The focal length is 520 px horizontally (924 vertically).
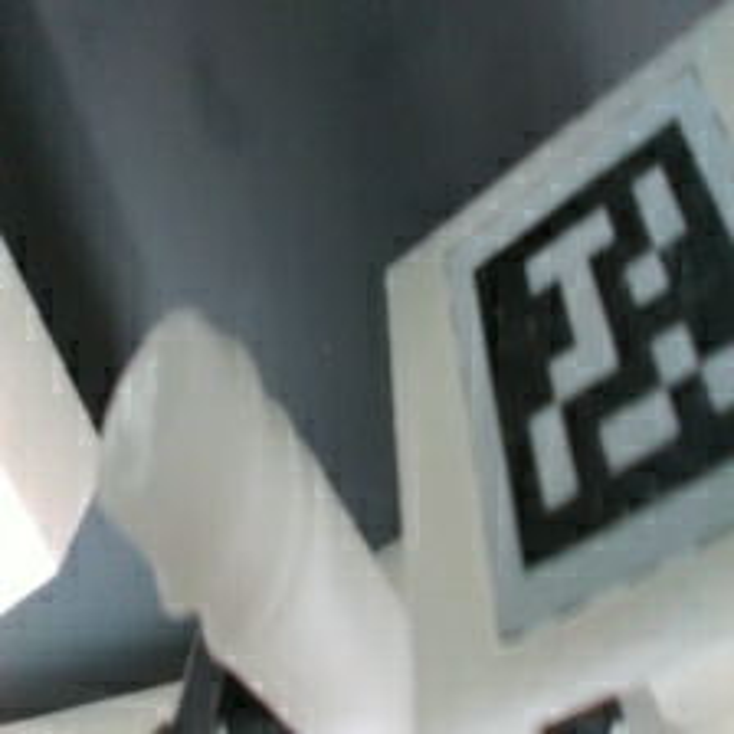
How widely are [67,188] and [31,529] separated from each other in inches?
2.07

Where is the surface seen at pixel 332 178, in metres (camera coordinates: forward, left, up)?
(0.139, 0.011, 0.028)

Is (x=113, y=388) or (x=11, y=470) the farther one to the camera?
(x=113, y=388)

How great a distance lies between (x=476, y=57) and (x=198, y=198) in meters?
0.077

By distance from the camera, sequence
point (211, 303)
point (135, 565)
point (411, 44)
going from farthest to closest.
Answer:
1. point (135, 565)
2. point (211, 303)
3. point (411, 44)

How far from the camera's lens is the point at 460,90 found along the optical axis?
131mm

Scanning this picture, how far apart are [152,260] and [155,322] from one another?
0.44 inches

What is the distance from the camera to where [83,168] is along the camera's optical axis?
141 millimetres

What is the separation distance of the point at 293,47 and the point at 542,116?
0.064 meters

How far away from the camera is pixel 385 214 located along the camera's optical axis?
0.462 ft

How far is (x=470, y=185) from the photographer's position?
0.451 feet

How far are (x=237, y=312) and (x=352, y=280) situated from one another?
1.35 inches

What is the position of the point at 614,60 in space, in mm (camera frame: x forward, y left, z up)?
(127, -59, 41)

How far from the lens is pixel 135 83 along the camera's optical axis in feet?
0.440

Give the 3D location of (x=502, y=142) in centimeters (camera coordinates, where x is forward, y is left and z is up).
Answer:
(13.4, -3.4, 3.2)

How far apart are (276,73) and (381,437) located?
0.067 meters

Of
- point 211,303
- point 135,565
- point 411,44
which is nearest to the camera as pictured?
point 411,44

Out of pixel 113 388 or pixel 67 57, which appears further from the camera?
pixel 113 388

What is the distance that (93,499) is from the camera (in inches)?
6.77

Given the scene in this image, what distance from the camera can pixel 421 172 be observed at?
137 millimetres

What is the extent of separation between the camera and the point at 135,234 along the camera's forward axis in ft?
0.478

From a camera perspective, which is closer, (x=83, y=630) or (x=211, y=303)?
(x=211, y=303)

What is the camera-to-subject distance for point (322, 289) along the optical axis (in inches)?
5.81
